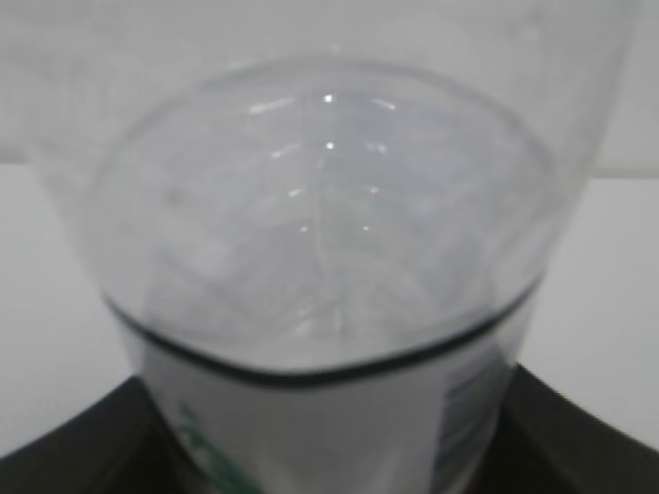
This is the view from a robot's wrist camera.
distance camera point (642, 29)
In centimeters, please. Answer in a sentence.
Answer: The camera sees point (642, 29) at a depth of 33.3 centimeters.
Find the distance between point (636, 151) and the camera. In centimeters, please. Answer in a sentence.
Answer: Looking through the camera, point (636, 151) is about 38.9 centimeters away.
How far into the scene is point (73, 267), counting from the camera? In centimeters, please. Answer in a sentence.
Answer: In camera coordinates, point (73, 267) has a depth of 29.7 centimeters.
Less than 10 centimeters between the lens and point (49, 202)? (yes/no)
Answer: No
Estimate the extra distance from the camera to point (615, 206) compared with point (583, 348). In centimeters, please. Answer in a sentence.
Answer: Relative to point (583, 348), point (615, 206) is further back by 9.9 centimeters.
At what distance from the camera does point (49, 414) appear? In centimeters, please. Answer in a sentence.
Answer: From the lens, point (49, 414) is about 21.8 centimeters away.
